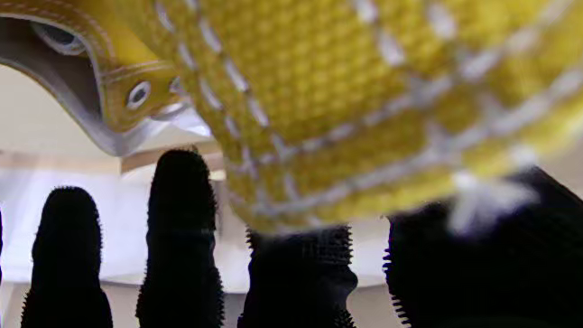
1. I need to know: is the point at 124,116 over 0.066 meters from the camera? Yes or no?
Yes.
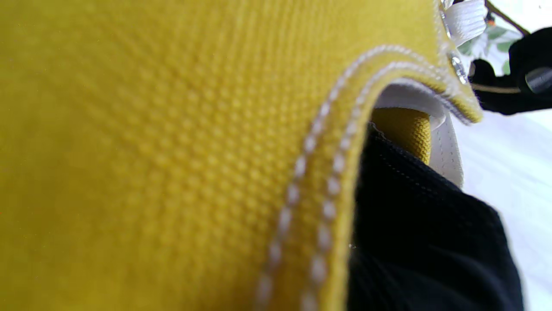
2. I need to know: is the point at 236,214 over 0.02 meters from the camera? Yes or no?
Yes.
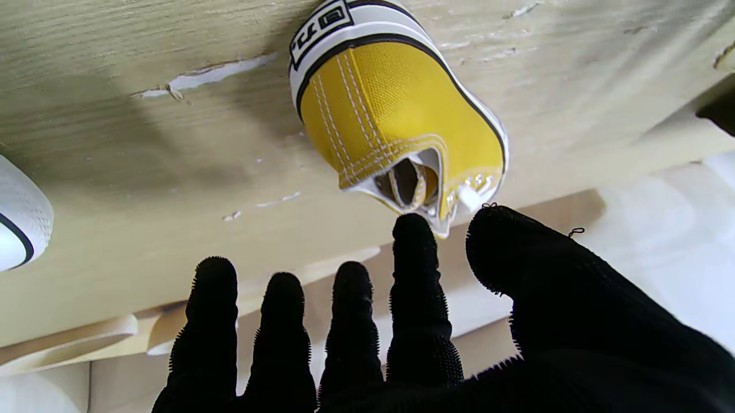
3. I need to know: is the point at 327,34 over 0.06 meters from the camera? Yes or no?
Yes.
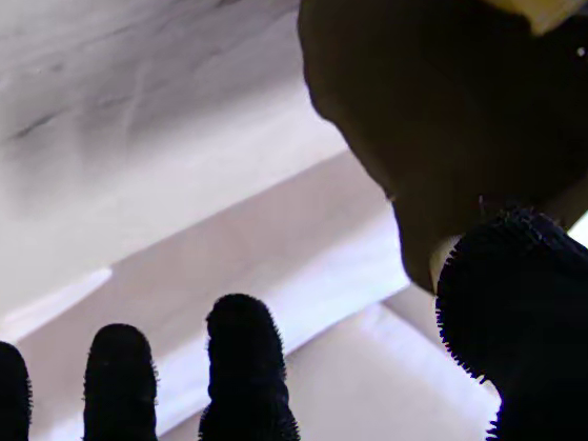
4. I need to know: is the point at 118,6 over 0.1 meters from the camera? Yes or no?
Yes.
